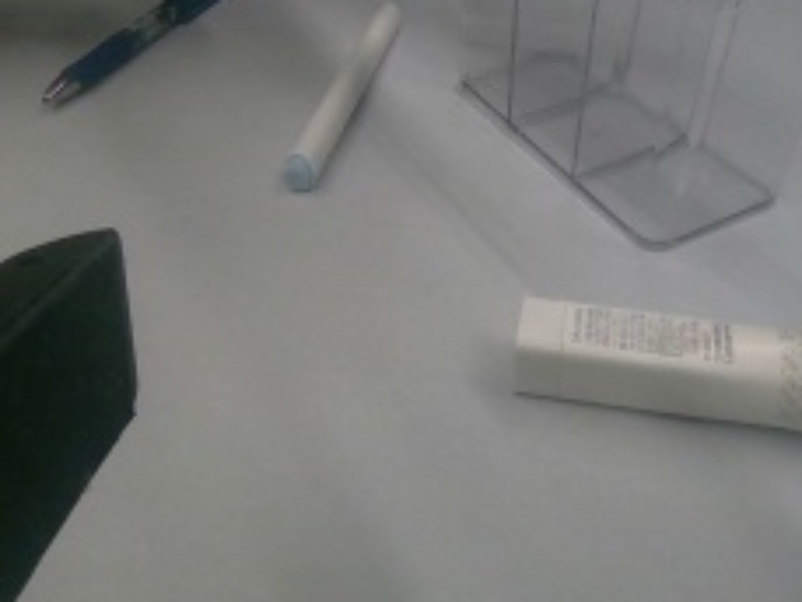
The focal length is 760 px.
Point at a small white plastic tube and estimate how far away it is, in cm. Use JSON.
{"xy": [600, 355], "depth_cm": 18.7}
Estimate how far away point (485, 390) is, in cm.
20.3
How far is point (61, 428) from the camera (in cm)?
7.2
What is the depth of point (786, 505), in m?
0.175
